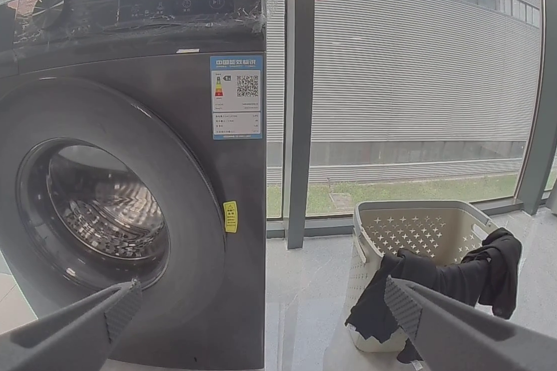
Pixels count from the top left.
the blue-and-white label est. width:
65 mm
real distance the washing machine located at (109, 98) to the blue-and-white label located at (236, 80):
159 mm
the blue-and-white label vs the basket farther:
the basket
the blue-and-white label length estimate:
106 mm
